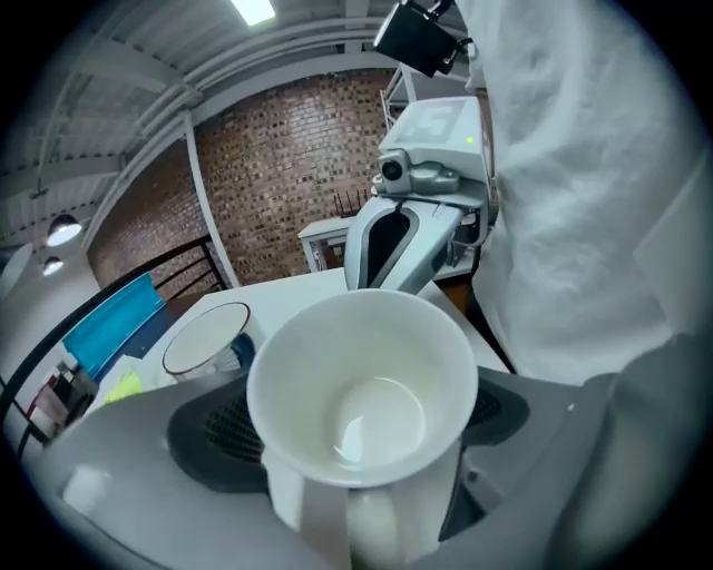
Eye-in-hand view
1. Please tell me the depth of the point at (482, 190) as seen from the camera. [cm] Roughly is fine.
10
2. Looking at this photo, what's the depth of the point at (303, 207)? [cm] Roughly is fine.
173
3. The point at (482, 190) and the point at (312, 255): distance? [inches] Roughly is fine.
46
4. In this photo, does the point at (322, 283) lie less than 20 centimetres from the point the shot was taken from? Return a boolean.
False
